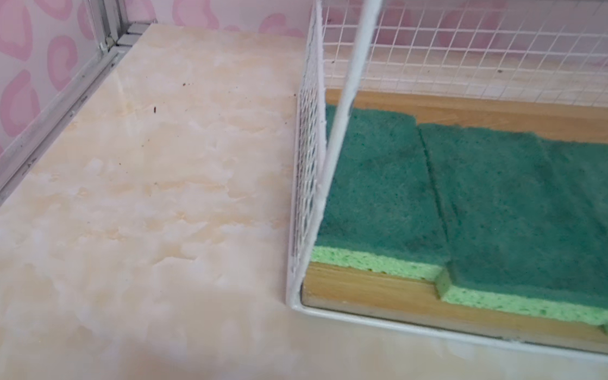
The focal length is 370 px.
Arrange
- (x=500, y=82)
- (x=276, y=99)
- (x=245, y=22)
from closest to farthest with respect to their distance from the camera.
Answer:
(x=276, y=99) → (x=500, y=82) → (x=245, y=22)

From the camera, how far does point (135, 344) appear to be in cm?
17.0

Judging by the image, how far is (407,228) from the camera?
205mm

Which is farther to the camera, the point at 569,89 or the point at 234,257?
the point at 569,89

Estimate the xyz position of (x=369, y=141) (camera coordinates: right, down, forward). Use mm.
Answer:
(37, -27, 249)

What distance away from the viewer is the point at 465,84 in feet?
1.247

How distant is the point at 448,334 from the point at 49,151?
289 millimetres

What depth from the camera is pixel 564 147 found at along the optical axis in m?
0.271

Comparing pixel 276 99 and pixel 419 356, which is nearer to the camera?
pixel 419 356

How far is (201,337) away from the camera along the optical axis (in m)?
0.179

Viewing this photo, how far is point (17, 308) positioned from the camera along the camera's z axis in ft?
0.550

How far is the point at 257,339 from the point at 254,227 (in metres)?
0.069

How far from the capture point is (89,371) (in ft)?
0.513

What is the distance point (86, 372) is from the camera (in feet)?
0.511

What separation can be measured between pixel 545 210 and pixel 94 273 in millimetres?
248

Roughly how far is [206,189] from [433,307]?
0.149 metres

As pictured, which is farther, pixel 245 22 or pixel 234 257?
pixel 245 22

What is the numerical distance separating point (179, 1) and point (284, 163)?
28.2 cm

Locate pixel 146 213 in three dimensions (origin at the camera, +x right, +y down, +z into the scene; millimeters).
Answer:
(-105, 14, 226)

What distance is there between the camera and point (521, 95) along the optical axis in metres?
0.372

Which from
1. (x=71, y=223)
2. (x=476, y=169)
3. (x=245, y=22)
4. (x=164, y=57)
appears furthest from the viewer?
(x=245, y=22)

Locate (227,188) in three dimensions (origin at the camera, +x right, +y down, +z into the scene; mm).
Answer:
(-55, -1, 251)

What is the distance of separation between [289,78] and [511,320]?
0.246 metres
